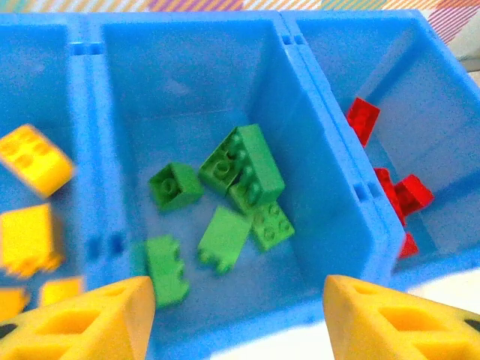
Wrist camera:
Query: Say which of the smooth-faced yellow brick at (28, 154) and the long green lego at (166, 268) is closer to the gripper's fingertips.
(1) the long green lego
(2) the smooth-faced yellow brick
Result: (1)
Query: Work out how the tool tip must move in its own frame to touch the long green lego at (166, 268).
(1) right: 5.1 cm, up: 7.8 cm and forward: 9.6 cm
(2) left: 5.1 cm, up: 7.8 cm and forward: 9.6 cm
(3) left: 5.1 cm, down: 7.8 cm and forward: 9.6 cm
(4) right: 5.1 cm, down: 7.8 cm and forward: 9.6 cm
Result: (3)
